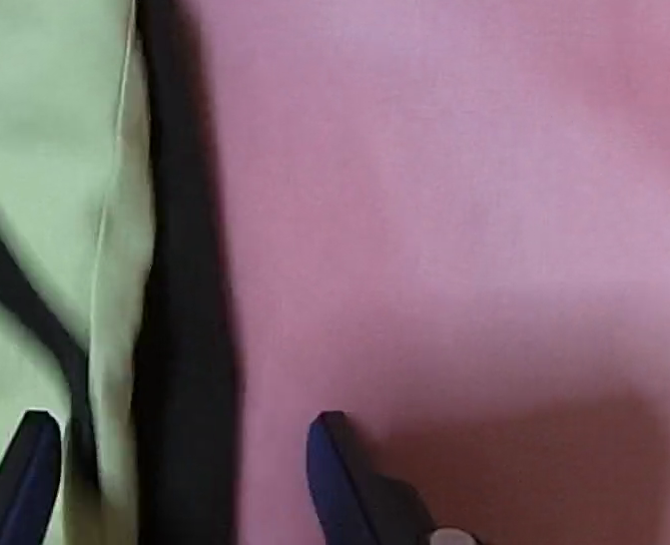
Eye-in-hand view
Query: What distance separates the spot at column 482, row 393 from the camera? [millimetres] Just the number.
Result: 134
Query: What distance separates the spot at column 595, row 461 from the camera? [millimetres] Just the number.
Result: 128
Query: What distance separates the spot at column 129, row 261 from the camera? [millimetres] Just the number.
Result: 127
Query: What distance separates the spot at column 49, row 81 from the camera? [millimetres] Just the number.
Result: 142
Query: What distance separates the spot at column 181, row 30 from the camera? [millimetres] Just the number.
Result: 155
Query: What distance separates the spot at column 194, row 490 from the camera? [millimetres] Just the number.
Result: 131
